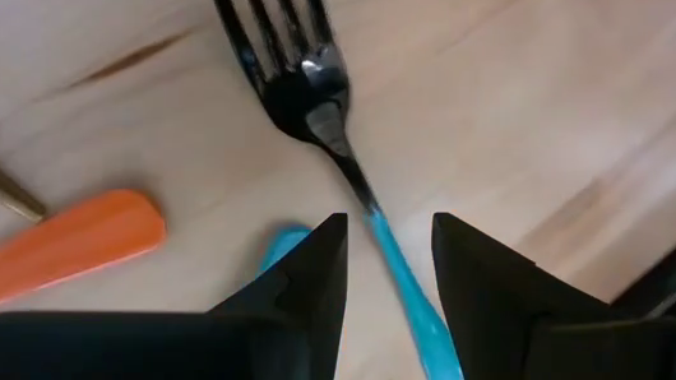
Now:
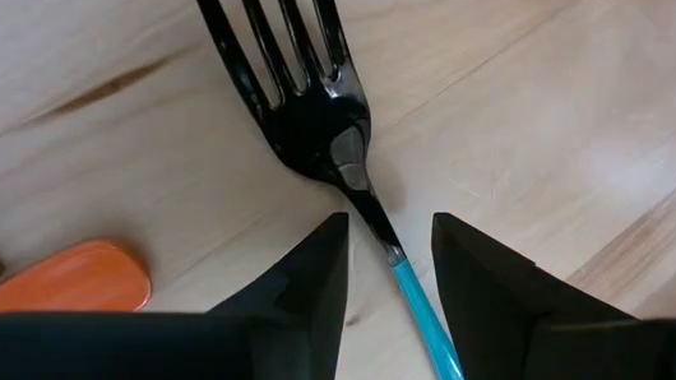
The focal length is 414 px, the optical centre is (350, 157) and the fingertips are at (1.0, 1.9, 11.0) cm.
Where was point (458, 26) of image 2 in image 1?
[428, 10]
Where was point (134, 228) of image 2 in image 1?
[150, 179]
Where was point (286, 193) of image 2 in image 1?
[277, 152]
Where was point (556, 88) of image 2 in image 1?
[512, 67]
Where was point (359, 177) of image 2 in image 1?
[340, 142]
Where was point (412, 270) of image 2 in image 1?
[385, 222]
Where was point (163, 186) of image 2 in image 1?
[175, 144]
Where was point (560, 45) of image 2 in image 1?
[515, 29]
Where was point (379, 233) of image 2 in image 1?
[356, 189]
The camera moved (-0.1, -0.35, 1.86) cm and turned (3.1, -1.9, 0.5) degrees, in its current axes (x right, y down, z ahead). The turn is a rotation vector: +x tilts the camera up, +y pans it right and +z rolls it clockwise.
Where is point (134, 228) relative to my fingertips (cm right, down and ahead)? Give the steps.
Match in image 1: (150, 179)
Lens distortion: small
With the camera's turn undone = (150, 179) rotated by (-3.1, 1.9, -0.5) degrees = (166, 203)
Parallax in x = 166 - 134 = 32 px
Pixels from centre = 166 - 350 = -184 px
Depth = (focal length * move right - pixels from centre * move ahead) / parallax = (414 * (-0.1) - (-184) * 1.86) / 32 = (-41.4 - (-342.24)) / 32 = 300.84 / 32 = 9.4 cm
Right of the camera = (x - centre x) * depth / focal length = (134 - 350) * 9.4 / 414 = -4.9 cm
Down from the camera = (y - centre y) * depth / focal length = (228 - 157) * 9.4 / 414 = 1.6 cm
Offset = (right, down, depth) - fingertips = (-4.9, 1.6, 9.4) - (1.0, 1.9, 11.0) = (-5.9, -0.3, -1.6) cm
Would the fingertips close on that exact spot? no
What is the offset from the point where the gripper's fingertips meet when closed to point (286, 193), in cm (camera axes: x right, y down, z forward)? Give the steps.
Match in image 1: (277, 152)
Lens distortion: small
With the camera's turn undone = (277, 152) rotated by (-3.1, 1.9, -0.5) degrees = (291, 175)
Parallax in y = 175 - 193 = -18 px
Pixels from centre = 175 - 157 = 18 px
Depth = (focal length * move down - pixels from centre * move ahead) / parallax = (414 * (-0.35) - 18 * 1.86) / (-18) = (-144.9 - 33.48) / (-18) = -178.38 / (-18) = 9.9 cm
Right of the camera = (x - centre x) * depth / focal length = (286 - 350) * 9.9 / 414 = -1.5 cm
Down from the camera = (y - centre y) * depth / focal length = (193 - 157) * 9.9 / 414 = 0.9 cm
Offset = (right, down, depth) - fingertips = (-1.5, 0.9, 9.9) - (1.0, 1.9, 11.0) = (-2.5, -1.0, -1.1) cm
Would the fingertips close on that exact spot? maybe
